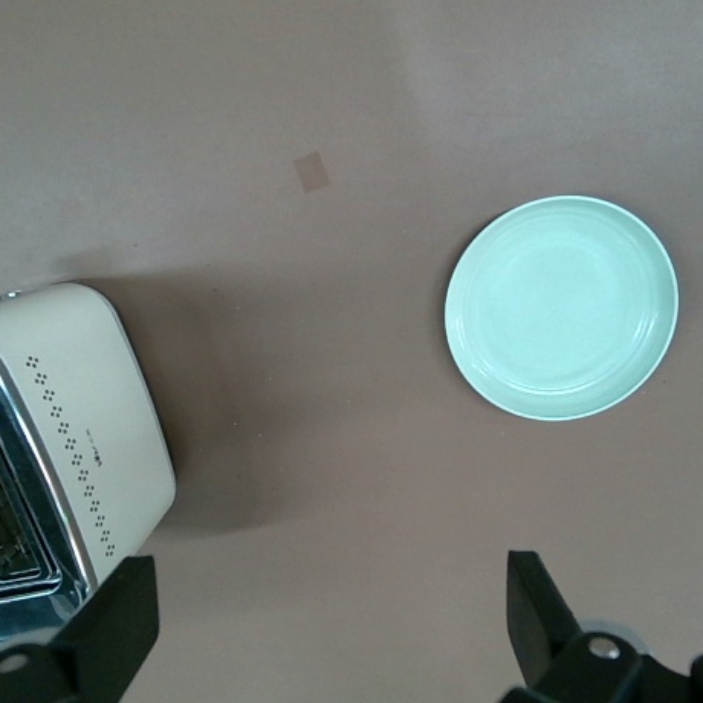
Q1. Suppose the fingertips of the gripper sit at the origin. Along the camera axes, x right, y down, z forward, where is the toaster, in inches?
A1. (-9.1, -1.3, 9.3)

